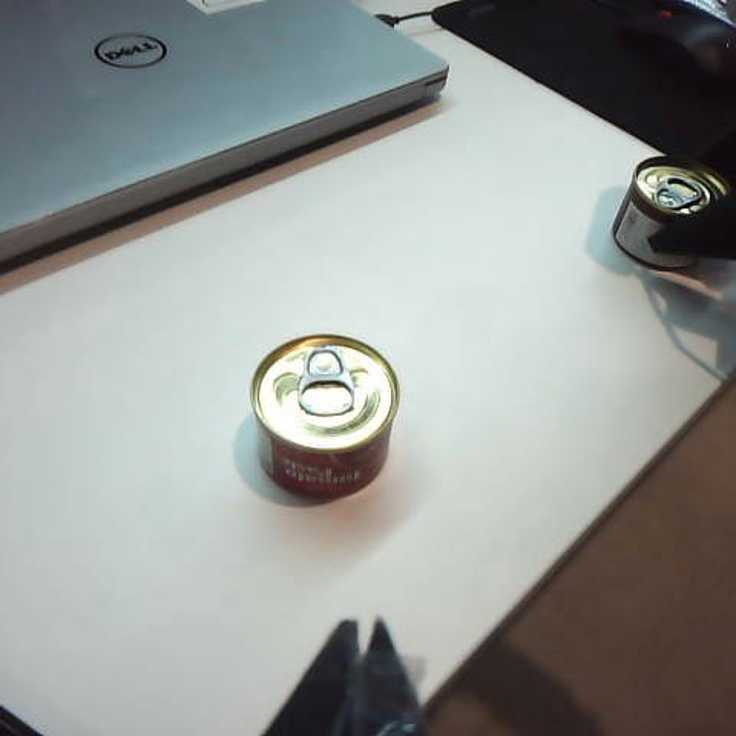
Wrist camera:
How far away from the fingertips is the silver Dell laptop?
=> 35.8 centimetres.
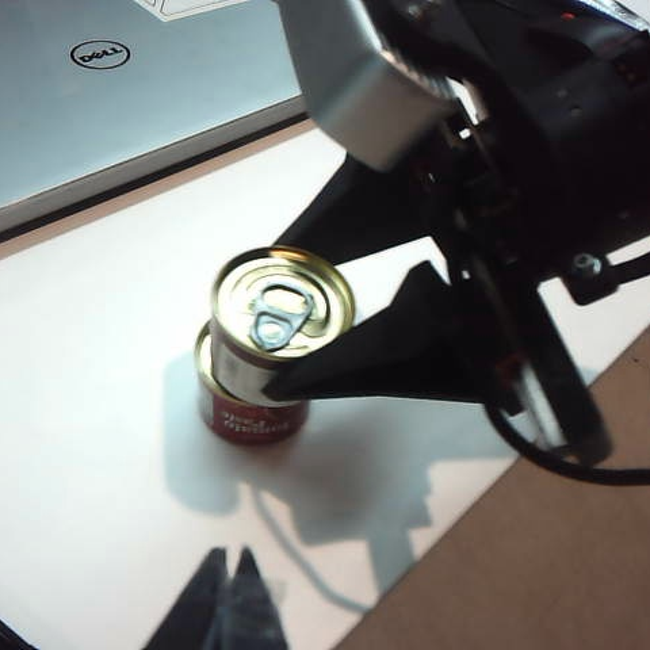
How far away from the fingertips is the silver laptop?
=> 35.7 centimetres.
